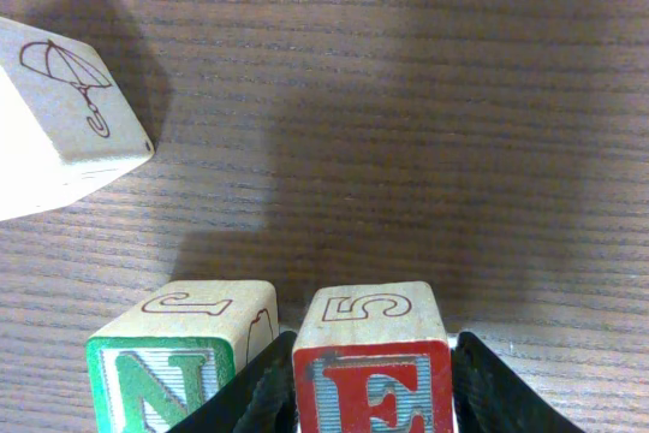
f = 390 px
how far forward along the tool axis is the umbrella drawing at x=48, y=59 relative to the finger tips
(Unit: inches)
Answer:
0.4 in or so.
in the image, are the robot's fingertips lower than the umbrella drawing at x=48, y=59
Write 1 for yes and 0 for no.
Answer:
1.
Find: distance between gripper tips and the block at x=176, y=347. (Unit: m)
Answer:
The gap is 0.043 m.
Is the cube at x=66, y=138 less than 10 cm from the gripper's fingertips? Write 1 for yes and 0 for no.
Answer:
1
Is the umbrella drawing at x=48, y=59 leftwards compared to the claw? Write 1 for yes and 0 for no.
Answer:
1
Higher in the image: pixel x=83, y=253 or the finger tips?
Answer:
In the image, pixel x=83, y=253 appears higher than the finger tips.
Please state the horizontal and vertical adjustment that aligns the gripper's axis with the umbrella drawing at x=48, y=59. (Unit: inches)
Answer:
You'd move 2.5 in left and 2.6 in up.
